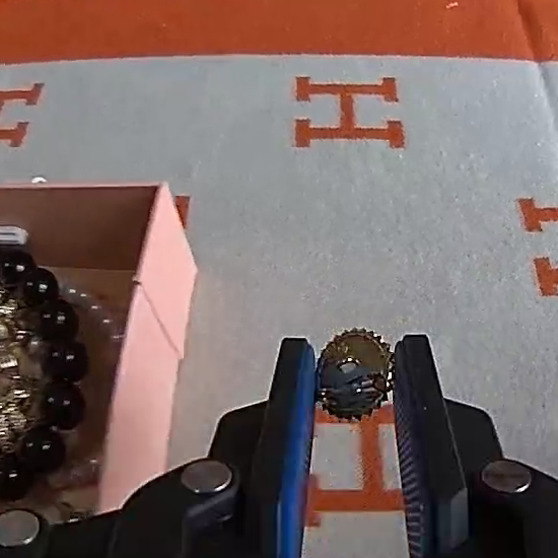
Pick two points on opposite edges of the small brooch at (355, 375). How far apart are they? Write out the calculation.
Actual span ≈ 2.0 cm
Endpoints: (355, 329), (355, 421)
Span in the image = 421 − 329 = 92 px
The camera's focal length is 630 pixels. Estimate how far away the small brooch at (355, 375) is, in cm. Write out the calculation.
Distance = focal length × actual span ÷ span in the image = 630 × 2.0 ÷ 92 = 13.7 cm
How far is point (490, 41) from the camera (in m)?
0.302
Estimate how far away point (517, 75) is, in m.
0.285
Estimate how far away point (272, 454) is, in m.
0.084
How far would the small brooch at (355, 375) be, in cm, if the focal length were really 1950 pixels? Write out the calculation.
Distance = focal length × actual span ÷ span in the image = 1950 × 2.0 ÷ 92 = 42.4 cm
